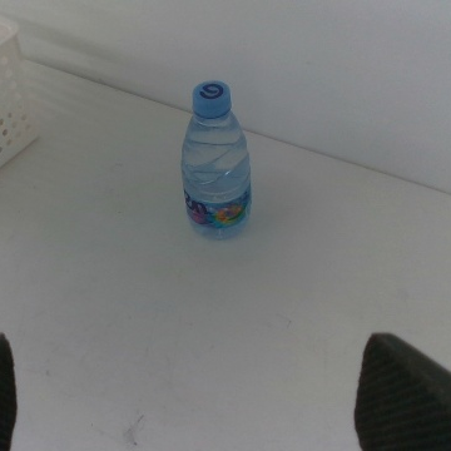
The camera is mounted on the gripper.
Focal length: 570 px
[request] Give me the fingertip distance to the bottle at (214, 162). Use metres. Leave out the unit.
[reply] 0.381
